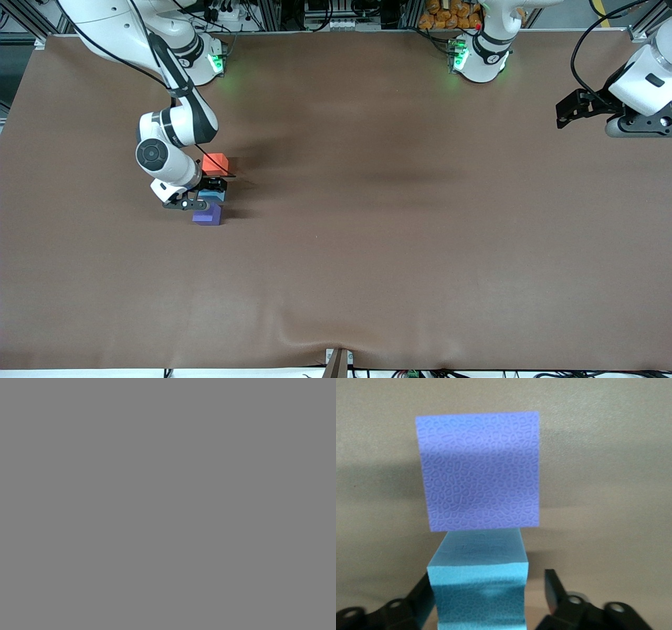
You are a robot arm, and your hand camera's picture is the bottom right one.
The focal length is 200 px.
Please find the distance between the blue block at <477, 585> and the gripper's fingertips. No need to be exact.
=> Around 5 cm, I'd say.
